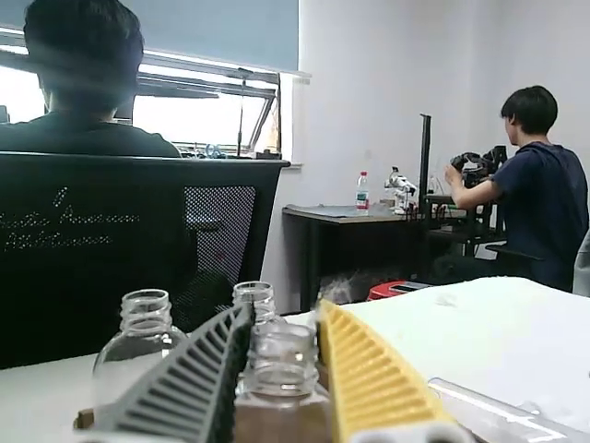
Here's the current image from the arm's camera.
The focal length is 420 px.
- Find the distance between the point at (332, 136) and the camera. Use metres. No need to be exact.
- 2.42m
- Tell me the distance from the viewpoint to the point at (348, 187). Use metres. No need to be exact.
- 2.51m
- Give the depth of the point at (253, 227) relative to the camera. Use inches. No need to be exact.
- 23in
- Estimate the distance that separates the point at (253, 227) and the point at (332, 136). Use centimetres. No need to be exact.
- 194cm
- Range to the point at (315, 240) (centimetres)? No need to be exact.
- 220cm
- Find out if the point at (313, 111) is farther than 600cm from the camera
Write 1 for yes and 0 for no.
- 0
